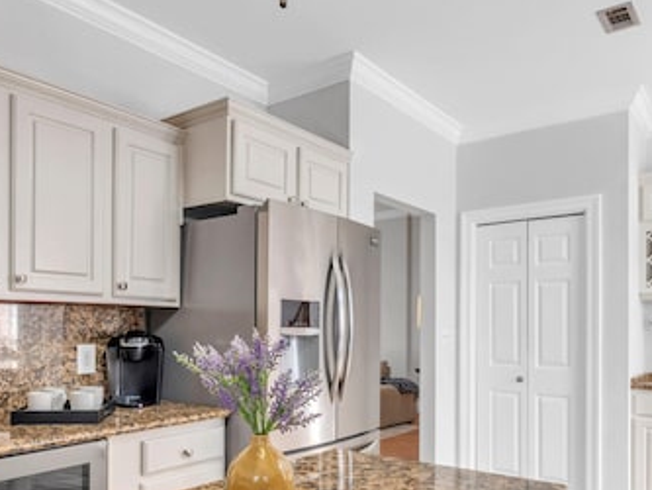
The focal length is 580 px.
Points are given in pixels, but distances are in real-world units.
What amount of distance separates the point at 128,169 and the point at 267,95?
1443 millimetres

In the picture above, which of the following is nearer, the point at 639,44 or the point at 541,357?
the point at 639,44

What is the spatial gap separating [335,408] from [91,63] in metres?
2.02

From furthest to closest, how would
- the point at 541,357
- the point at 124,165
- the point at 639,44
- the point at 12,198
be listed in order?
the point at 541,357 → the point at 639,44 → the point at 124,165 → the point at 12,198

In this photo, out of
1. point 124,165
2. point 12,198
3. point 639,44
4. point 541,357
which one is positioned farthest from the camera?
point 541,357

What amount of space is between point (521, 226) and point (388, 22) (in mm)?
1902

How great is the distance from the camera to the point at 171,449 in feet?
7.30

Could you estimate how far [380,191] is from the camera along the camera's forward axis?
3.77 metres

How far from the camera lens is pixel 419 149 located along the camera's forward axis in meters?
4.23

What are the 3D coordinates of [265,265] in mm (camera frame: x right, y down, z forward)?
(-264, 98, 2530)

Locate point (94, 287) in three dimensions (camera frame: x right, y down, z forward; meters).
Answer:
(-0.97, 0.18, 2.43)

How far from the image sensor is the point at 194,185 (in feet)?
9.26

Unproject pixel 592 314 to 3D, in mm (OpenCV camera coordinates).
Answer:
(1785, 481, 3923)

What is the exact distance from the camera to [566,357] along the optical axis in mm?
4039

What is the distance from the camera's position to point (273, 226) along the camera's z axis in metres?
2.55

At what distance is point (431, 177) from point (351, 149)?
1.08 metres

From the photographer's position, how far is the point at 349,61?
3489 millimetres

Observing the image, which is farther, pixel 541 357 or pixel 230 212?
pixel 541 357

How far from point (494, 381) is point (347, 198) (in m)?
1.95

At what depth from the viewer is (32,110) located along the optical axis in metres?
2.29

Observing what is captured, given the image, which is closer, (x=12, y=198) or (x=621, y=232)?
(x=12, y=198)

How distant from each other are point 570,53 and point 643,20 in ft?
1.35

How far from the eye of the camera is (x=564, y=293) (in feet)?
13.5
